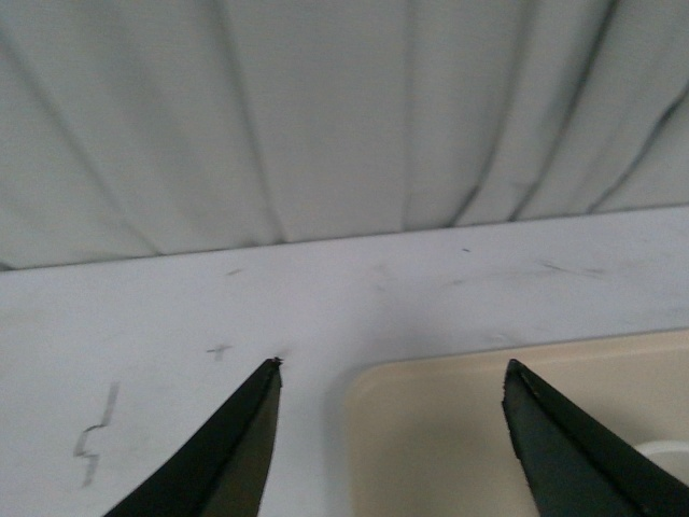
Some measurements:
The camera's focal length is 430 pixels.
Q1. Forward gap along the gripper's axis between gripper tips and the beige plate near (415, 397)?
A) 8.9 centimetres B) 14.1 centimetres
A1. B)

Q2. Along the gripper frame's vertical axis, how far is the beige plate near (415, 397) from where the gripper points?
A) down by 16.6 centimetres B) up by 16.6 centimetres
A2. A)

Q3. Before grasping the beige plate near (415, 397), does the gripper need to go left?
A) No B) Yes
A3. A)

